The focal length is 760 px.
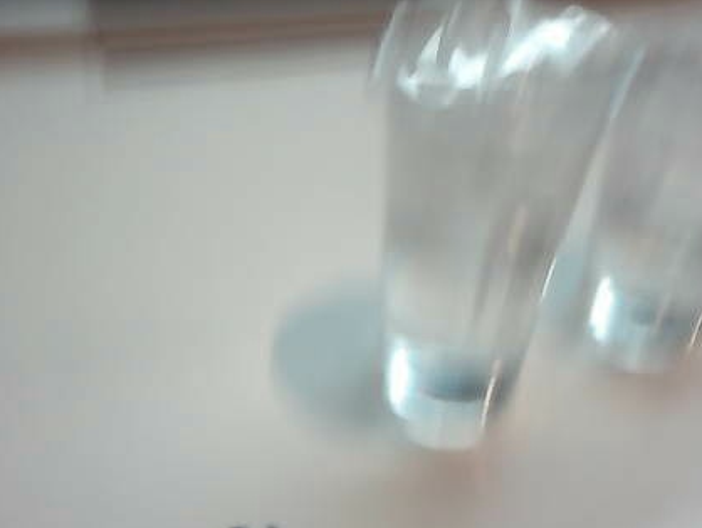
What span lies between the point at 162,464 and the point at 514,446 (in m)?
0.15

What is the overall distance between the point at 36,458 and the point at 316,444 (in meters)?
0.12

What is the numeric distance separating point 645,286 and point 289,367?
0.591 feet

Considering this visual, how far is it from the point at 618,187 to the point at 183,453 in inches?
9.42

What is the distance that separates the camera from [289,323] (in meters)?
0.39

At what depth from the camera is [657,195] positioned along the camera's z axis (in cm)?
35.7

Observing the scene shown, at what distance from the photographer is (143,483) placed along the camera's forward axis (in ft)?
1.01

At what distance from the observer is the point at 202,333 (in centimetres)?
38.0

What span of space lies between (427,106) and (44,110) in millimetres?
404

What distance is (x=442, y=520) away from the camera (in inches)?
11.86

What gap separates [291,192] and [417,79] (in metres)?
0.23

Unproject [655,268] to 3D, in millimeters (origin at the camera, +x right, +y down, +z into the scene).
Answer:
(147, 2, 375)

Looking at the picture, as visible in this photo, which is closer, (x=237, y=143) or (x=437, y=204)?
(x=437, y=204)

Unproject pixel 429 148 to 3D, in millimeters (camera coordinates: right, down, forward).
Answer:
(28, -42, 278)

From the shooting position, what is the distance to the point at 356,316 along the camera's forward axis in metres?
0.40

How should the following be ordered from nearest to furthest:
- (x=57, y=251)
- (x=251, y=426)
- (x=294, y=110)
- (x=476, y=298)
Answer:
(x=476, y=298), (x=251, y=426), (x=57, y=251), (x=294, y=110)

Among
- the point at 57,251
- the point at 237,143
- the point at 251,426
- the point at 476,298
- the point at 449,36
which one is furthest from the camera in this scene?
the point at 237,143

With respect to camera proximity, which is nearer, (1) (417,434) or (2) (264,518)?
(2) (264,518)

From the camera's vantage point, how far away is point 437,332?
1.076ft

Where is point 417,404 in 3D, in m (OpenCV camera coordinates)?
(0.030, 0.064, 0.348)

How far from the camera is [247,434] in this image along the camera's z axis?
32.9 centimetres

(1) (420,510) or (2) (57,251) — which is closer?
(1) (420,510)

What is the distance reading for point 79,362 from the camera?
0.36 metres
